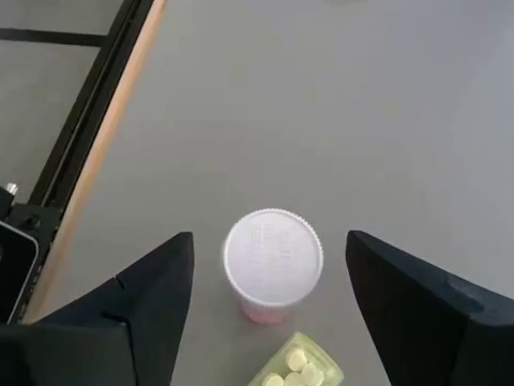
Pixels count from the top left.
In the left-right direction, how far is the upright white-capped pink medicine bottle from the fingers in inches?
-> Left 0.1 inches.
